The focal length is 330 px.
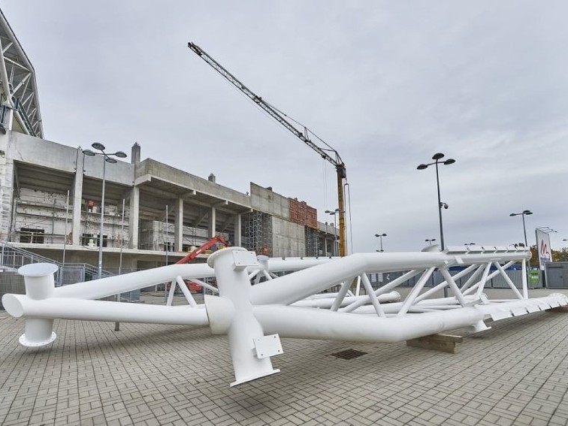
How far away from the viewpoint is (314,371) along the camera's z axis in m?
5.90

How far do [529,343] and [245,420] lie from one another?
23.5ft

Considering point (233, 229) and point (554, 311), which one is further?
point (233, 229)

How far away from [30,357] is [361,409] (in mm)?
7182

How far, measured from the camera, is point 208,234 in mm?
46965

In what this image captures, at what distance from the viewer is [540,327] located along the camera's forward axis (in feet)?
31.0

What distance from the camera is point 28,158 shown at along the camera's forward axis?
28603mm

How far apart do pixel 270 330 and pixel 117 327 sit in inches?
328

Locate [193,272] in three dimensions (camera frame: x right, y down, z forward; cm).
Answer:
(-248, 163, 908)

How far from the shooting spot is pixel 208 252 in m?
42.3

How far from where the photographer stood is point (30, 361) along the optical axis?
692 centimetres

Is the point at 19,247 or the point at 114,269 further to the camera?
the point at 19,247

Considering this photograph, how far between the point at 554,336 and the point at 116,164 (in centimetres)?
3718

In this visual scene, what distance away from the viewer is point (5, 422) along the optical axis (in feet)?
13.3

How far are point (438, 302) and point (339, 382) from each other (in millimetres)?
7138

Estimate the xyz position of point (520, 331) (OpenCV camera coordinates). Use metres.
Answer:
(6.49, 3.26, 8.97)

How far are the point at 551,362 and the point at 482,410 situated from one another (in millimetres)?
3191

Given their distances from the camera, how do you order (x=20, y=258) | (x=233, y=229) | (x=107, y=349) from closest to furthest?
1. (x=107, y=349)
2. (x=20, y=258)
3. (x=233, y=229)

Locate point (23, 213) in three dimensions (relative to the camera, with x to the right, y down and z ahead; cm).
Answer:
(-2642, 1, 3390)

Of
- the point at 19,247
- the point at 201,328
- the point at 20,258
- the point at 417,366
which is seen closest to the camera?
the point at 417,366

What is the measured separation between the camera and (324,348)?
7.70 m

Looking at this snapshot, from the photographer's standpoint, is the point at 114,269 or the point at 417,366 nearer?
the point at 417,366

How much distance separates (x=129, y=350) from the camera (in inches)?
308
